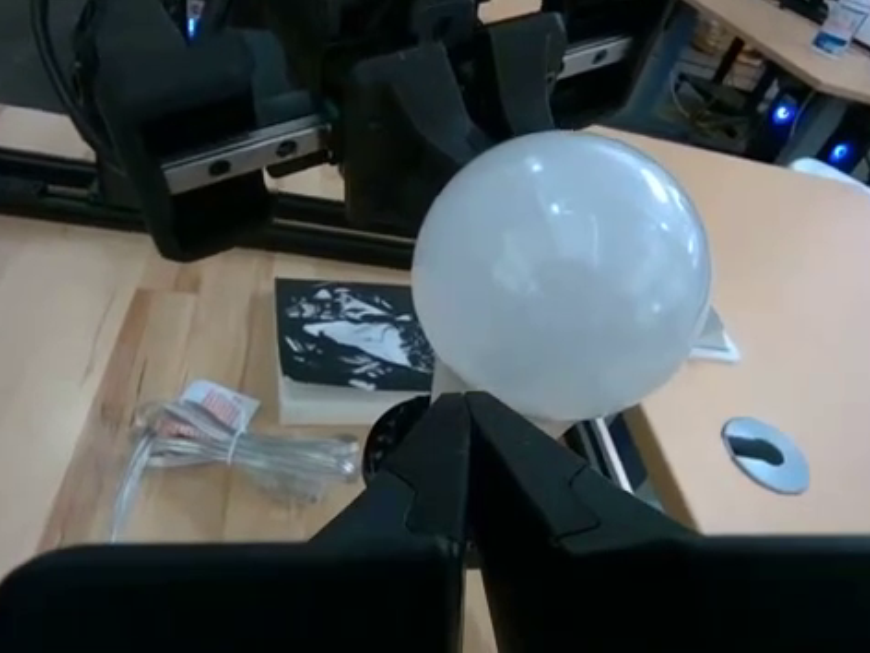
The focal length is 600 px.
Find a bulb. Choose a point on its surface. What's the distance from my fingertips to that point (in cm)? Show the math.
Where the fingertips would meet: at (481, 420), depth: about 10.9 cm
Bulb: at (563, 272), depth: about 12.4 cm
Ahead = object depth - fingertip depth = 12.4 - 10.9 = 1.5 cm
Right of the fingertips: about 1.8 cm
Down from the fingertips: about -2.8 cm
Distance = sqrt(ahead^2 + right^2 + down^2) = sqrt(1.5^2 + 1.8^2 + (-2.8)^2) = 3.7 cm
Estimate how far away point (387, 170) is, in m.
0.178
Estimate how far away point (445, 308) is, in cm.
13.3
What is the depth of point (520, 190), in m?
0.131
